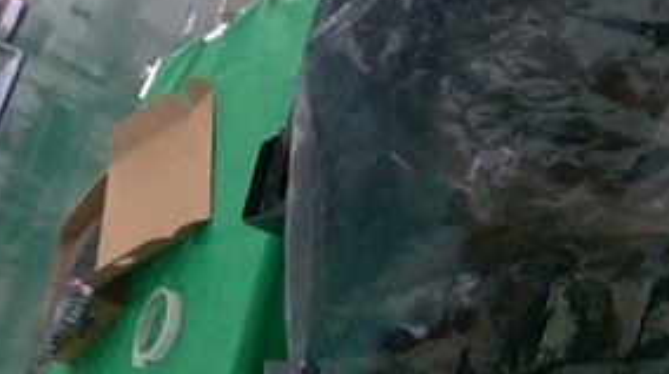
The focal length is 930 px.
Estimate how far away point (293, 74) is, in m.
1.096
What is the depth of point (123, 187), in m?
1.276
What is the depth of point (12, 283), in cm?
475.7
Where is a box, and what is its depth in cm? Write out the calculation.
Position in the image: (151, 198)
Endpoints: (59, 360), (209, 88)
Size in the image = √((209 - 59)² + (360 - 88)²) = 311 px
True size ≈ 43.7 cm
Depth = focal length × true size / size in the image = 930 × 43.7 / 311 = 130.7 cm
